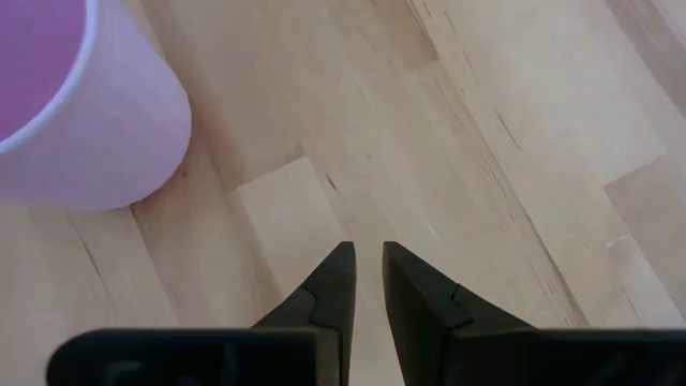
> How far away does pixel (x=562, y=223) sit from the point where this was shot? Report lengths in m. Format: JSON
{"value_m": 0.18}
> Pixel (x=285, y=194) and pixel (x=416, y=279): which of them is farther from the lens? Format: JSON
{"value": "pixel (x=285, y=194)"}
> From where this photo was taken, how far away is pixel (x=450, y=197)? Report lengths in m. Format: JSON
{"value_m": 0.18}
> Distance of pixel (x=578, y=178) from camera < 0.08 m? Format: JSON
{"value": false}
